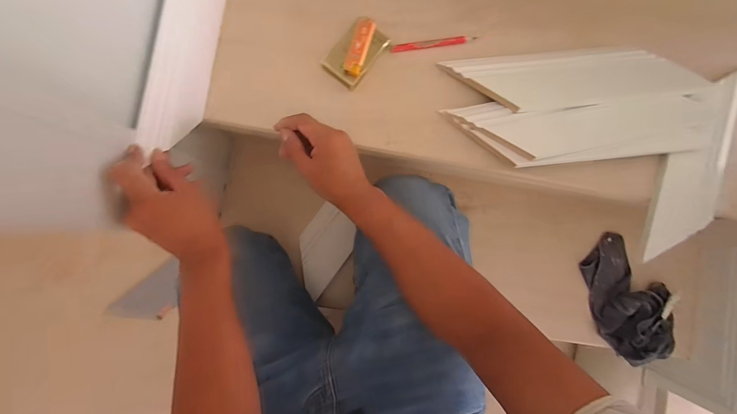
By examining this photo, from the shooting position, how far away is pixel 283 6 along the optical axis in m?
0.476

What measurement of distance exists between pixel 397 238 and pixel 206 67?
0.353 meters

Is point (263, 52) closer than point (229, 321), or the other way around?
point (229, 321)

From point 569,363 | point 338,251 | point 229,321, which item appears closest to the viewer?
point 569,363

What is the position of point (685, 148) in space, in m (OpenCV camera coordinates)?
(0.485, -0.090, 0.498)

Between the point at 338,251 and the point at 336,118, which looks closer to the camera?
the point at 336,118

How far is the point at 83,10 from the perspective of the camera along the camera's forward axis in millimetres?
729

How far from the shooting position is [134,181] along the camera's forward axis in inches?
12.84

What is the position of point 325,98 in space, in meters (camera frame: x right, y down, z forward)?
(-0.069, -0.174, 0.522)

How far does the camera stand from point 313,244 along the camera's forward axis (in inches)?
24.42

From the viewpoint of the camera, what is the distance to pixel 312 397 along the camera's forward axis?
0.434 metres

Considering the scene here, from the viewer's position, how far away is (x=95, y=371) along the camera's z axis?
77.0cm

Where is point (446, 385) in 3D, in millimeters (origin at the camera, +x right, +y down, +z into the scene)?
(105, 241, 438)

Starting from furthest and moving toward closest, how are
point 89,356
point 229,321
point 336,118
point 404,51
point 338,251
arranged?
point 89,356 → point 338,251 → point 336,118 → point 404,51 → point 229,321

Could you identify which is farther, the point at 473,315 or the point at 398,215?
the point at 398,215

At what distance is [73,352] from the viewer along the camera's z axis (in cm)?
78.5

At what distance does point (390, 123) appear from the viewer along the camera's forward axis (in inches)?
20.91

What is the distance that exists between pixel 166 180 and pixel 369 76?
31.7 cm

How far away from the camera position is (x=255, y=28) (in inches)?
18.62

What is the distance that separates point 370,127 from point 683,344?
75.0 cm

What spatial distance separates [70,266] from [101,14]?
1.985ft

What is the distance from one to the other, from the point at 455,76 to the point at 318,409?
1.629 ft

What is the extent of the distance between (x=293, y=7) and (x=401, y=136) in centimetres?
25.0
